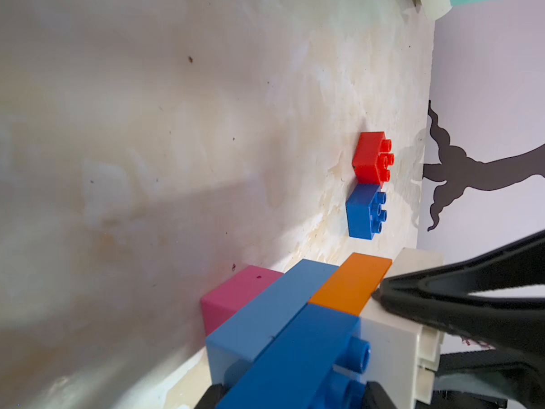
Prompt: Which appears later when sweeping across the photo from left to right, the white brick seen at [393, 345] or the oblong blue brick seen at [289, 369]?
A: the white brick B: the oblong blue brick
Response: A: the white brick

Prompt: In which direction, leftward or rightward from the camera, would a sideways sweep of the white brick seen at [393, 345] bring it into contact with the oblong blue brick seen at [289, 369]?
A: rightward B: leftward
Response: B: leftward

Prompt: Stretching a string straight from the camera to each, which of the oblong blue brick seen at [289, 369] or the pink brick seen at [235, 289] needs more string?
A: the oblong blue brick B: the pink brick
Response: B: the pink brick

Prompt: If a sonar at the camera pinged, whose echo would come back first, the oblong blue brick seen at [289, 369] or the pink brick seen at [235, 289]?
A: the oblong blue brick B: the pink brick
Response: A: the oblong blue brick

